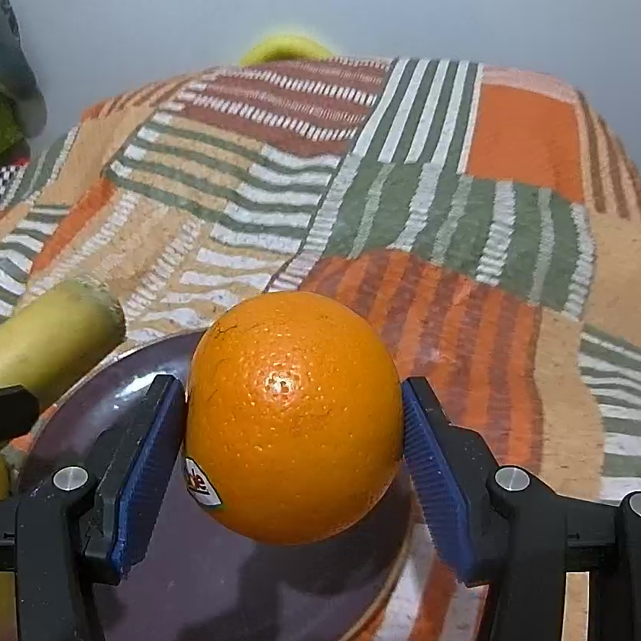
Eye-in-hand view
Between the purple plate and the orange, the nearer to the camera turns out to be the orange.
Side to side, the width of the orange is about 5.0 centimeters.
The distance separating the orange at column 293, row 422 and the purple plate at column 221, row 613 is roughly 12.6 centimeters.
